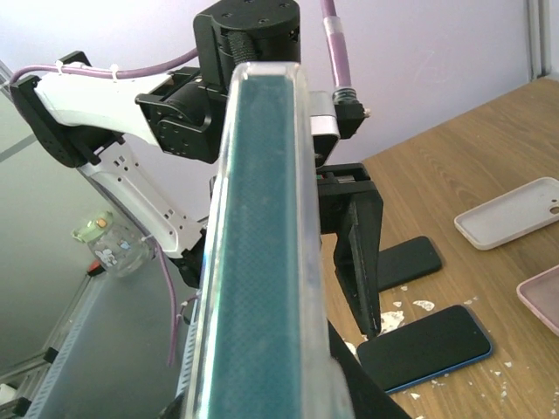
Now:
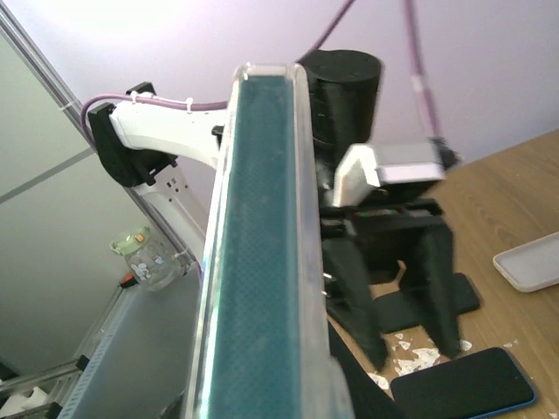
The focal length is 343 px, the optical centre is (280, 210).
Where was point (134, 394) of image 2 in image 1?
[106, 382]
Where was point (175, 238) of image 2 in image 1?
[139, 221]
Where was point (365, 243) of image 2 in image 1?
hidden
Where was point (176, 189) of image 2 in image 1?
[125, 168]
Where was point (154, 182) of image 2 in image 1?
[99, 161]
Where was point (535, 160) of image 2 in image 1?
[495, 120]
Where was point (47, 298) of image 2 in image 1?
[10, 292]
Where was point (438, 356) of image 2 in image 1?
[403, 318]
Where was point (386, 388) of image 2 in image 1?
[354, 353]
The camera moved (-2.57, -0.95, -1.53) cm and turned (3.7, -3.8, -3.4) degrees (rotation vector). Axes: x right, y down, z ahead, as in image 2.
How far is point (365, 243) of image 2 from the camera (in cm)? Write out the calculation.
Same point in image 1: hidden, so can't triangulate
Estimated depth ≈ 22.7 cm
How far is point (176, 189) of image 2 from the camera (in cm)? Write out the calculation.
Same point in image 1: (125, 168)
Lens distortion: small
Corrected for the turn = (125, 168) rotated by (-3.7, 3.8, 3.4) degrees = (155, 183)
Shift in x = 155 − 176 = -21 px
Pixels from centre = 155 − 280 = -125 px
Depth = (focal length × move right − pixels from centre × move ahead) / shift = (343 × (-2.57) − (-125) × (-1.53)) / (-21) = (-881.51 − 191.25) / (-21) = -1072.76 / (-21) = 51.1 cm
